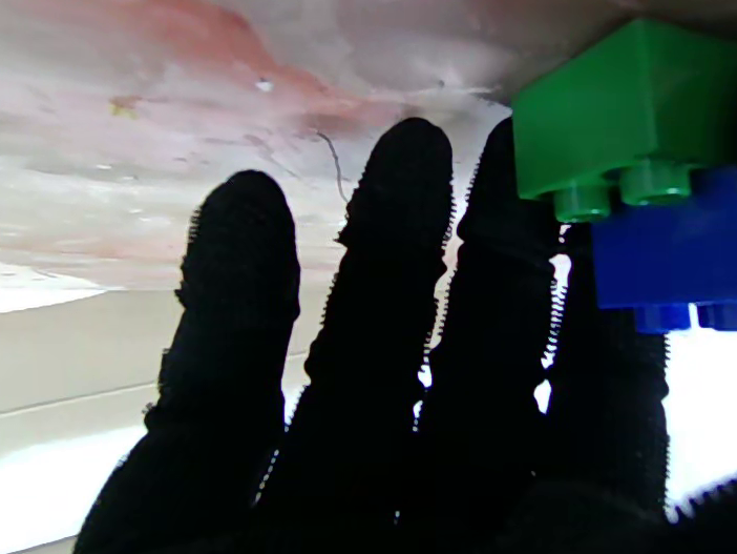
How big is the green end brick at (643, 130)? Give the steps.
Physical span ≈ 3.4 cm
Edge pixels: (523, 90), (729, 159)
Span in the image = sqrt((729 - 523)^2 + (159 - 90)^2) = 217 px
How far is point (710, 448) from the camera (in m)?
0.63
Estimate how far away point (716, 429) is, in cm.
63.9
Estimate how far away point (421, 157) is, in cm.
9.9
